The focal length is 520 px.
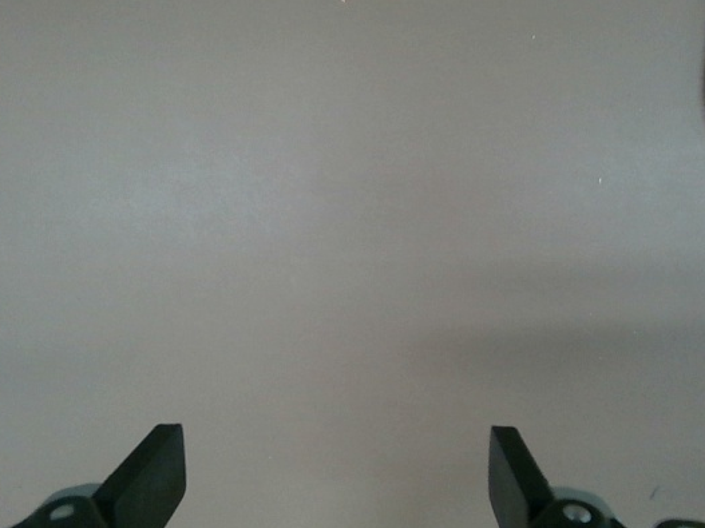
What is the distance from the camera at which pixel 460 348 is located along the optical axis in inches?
23.52

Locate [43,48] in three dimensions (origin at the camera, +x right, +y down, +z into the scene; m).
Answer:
(-0.350, -0.244, 0.593)

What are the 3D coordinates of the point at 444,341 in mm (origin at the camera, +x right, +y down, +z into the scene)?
(107, 90, 598)

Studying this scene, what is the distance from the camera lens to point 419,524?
2.018 feet

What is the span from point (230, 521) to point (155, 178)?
0.416m

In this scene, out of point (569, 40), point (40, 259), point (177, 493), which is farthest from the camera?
point (40, 259)

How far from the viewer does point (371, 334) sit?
600mm

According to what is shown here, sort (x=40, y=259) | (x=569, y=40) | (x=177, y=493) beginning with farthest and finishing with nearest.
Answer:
(x=40, y=259)
(x=569, y=40)
(x=177, y=493)

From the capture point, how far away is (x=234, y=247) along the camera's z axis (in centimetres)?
60.0

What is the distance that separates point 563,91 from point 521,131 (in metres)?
0.066

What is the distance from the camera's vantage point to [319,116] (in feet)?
1.924

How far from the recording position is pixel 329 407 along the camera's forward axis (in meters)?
0.608

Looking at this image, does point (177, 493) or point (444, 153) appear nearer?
point (177, 493)

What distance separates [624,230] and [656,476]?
296 mm

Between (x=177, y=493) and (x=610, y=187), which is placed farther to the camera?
(x=610, y=187)

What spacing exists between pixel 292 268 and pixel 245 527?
0.318m

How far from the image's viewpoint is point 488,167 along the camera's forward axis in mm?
583

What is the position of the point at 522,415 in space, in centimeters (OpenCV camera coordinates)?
(19.9, 17.7, 60.1)

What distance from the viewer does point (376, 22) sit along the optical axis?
22.72 inches

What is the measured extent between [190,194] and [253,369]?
0.704ft

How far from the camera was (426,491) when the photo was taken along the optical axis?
612mm

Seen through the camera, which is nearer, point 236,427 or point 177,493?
point 177,493

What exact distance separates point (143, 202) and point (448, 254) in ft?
1.163
